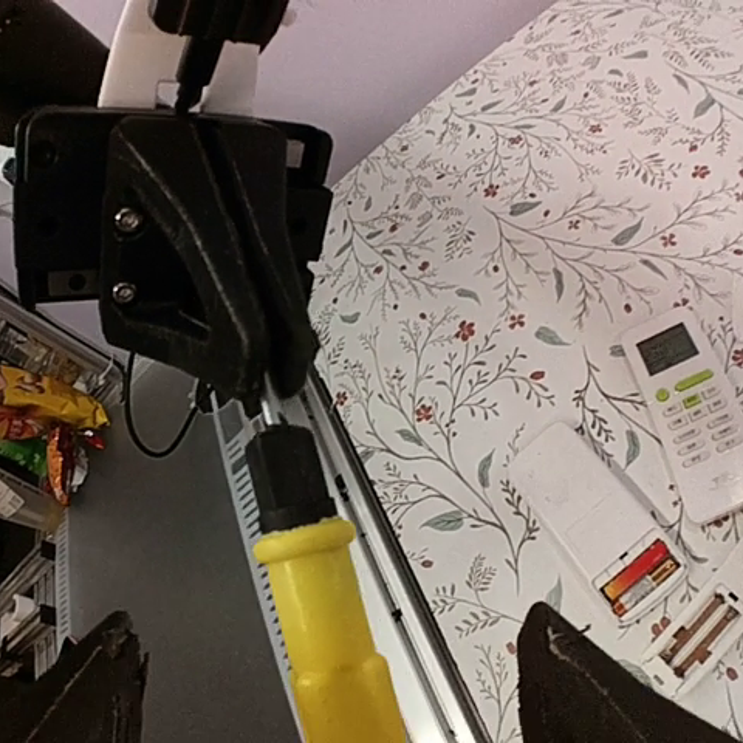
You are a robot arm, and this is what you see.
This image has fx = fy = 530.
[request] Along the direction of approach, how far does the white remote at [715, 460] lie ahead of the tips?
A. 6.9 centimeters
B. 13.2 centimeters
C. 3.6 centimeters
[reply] B
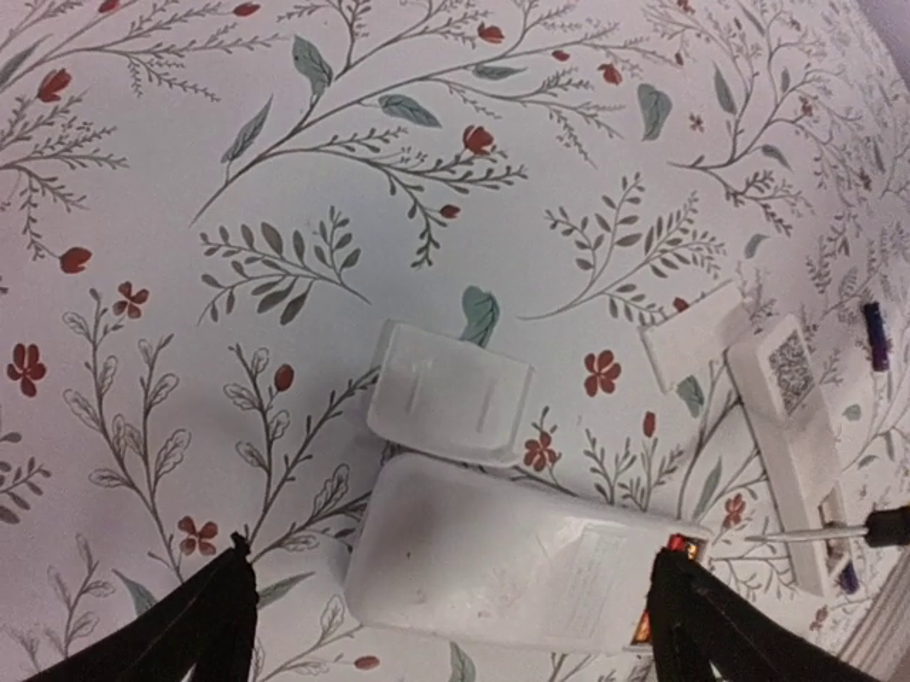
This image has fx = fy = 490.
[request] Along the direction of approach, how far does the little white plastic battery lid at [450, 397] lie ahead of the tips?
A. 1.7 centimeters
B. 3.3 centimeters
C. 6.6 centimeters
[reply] C
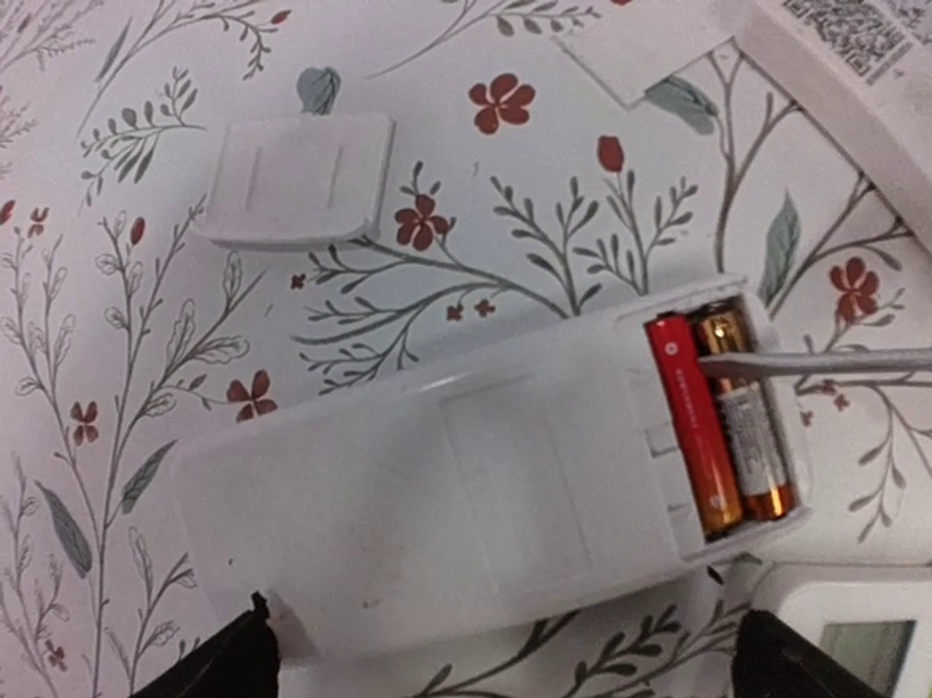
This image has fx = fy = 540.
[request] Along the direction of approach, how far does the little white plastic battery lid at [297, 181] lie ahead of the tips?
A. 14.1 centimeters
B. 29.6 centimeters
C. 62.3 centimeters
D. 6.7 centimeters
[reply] D
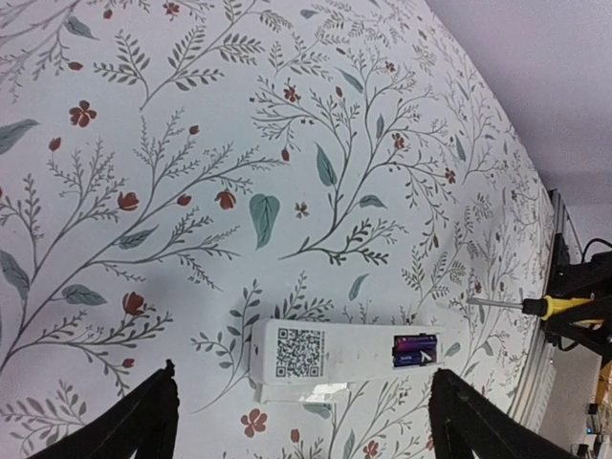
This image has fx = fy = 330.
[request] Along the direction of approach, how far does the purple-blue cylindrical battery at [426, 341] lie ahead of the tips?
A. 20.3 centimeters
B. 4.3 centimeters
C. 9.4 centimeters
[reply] C
